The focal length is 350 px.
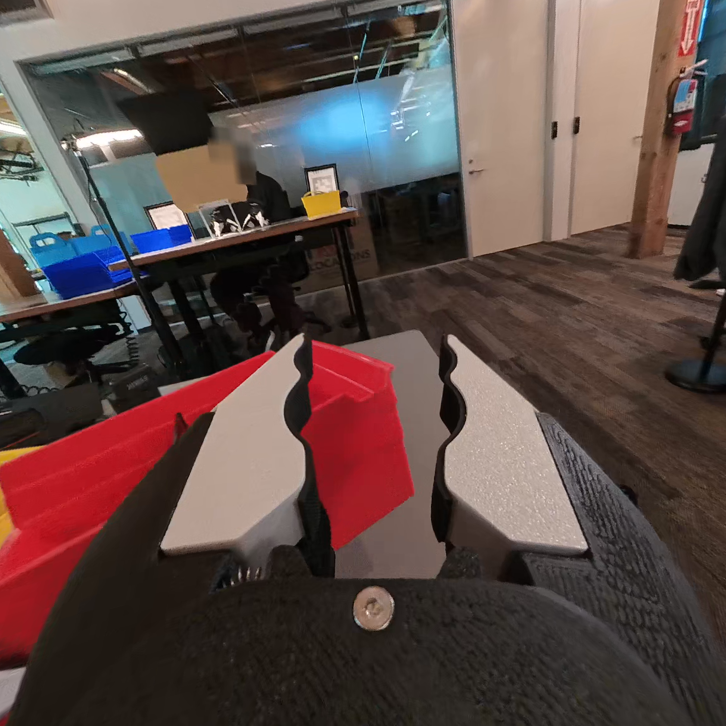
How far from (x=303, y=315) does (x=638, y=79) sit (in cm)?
425.6

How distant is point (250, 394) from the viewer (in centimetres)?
10.0

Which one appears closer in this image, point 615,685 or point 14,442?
point 615,685

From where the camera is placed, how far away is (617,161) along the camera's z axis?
12.418 feet

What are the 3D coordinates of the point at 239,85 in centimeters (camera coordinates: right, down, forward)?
(-113.8, -258.5, 332.2)

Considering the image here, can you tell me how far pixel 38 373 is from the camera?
3.182 metres

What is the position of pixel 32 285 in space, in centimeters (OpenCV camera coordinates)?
(-234.6, -54.8, 259.0)

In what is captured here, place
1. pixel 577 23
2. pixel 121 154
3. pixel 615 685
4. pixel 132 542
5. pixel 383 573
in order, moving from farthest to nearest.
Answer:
pixel 577 23 → pixel 121 154 → pixel 383 573 → pixel 132 542 → pixel 615 685

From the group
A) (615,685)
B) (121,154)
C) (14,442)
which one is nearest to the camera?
(615,685)

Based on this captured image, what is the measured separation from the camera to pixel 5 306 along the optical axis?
6.665 ft

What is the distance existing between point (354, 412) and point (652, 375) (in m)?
1.823

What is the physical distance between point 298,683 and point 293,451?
4.4cm

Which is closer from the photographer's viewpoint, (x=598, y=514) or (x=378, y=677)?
(x=378, y=677)

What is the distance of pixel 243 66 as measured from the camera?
3.264 metres

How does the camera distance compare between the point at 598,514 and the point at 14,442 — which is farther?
the point at 14,442

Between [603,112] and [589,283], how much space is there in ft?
7.709

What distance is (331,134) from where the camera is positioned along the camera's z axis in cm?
350.2

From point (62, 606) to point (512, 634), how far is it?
6.8 centimetres

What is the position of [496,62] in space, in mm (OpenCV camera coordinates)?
(1305, -2894, 3334)

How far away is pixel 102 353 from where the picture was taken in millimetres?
3410

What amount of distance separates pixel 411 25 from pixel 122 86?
2681mm

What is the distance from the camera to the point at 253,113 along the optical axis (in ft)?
11.151

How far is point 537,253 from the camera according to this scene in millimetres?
3652
